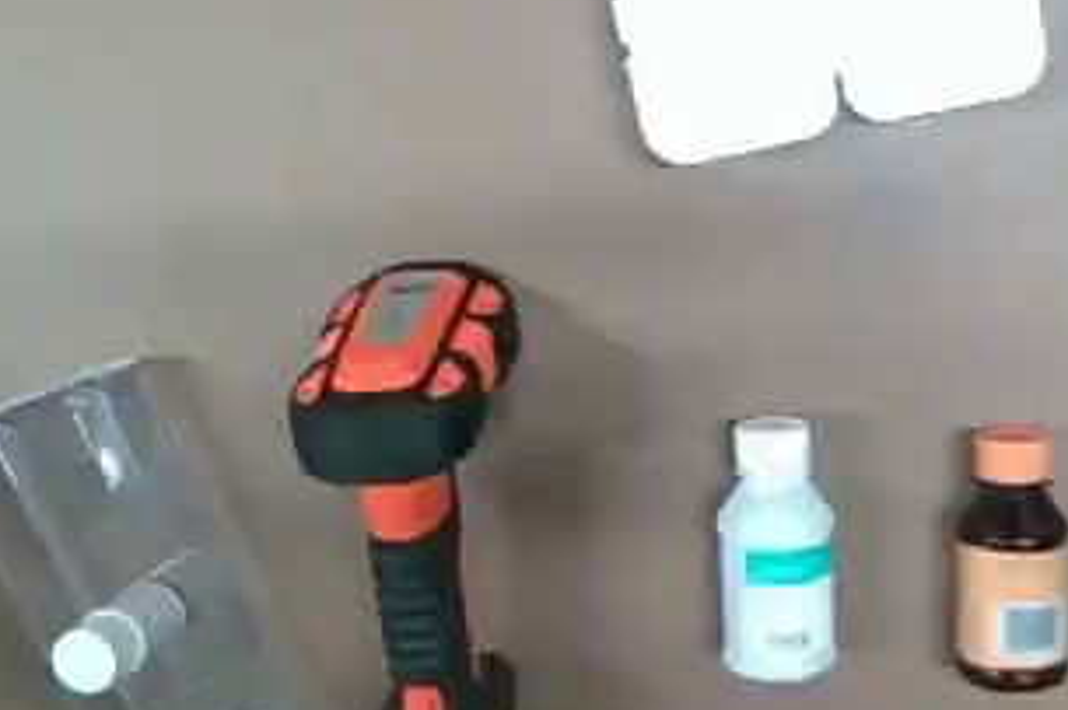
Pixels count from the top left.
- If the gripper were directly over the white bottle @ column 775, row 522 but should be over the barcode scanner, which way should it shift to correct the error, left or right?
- left
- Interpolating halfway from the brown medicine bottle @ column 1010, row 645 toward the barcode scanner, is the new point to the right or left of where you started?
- left
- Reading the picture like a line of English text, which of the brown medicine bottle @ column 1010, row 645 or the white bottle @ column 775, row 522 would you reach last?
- the brown medicine bottle
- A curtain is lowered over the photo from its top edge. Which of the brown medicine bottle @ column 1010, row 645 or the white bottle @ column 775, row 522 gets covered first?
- the white bottle
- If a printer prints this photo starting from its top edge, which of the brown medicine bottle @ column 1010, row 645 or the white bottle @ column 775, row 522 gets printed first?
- the white bottle
